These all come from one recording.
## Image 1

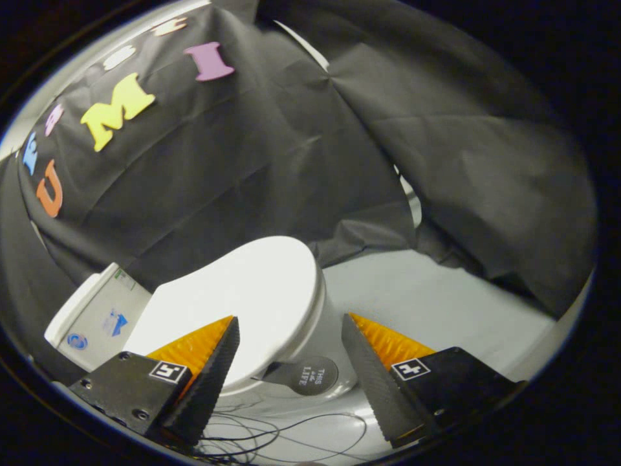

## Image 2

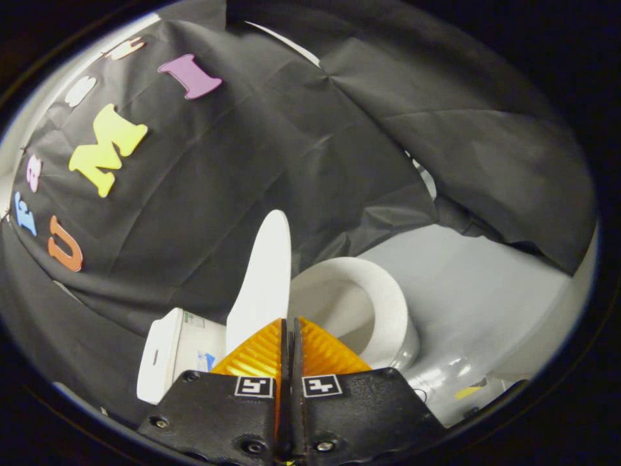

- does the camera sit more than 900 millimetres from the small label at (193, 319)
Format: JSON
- {"estimate": false}
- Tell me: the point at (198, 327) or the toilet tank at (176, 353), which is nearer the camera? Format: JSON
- {"estimate": "toilet tank at (176, 353)"}
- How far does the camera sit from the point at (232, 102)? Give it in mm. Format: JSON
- {"estimate_mm": 600}
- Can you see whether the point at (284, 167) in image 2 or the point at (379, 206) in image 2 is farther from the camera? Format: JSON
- {"estimate": "point at (379, 206) in image 2"}
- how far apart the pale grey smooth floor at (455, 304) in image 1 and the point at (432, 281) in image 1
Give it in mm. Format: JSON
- {"estimate_mm": 137}
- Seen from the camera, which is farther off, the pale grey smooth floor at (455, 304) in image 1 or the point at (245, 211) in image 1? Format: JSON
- {"estimate": "point at (245, 211) in image 1"}
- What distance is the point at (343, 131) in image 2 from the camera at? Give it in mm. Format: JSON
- {"estimate_mm": 703}
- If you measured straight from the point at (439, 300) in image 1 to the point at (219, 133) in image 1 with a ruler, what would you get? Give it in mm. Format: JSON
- {"estimate_mm": 1012}
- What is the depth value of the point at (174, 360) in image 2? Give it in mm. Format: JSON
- {"estimate_mm": 305}
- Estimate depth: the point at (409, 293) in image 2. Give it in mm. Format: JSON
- {"estimate_mm": 672}
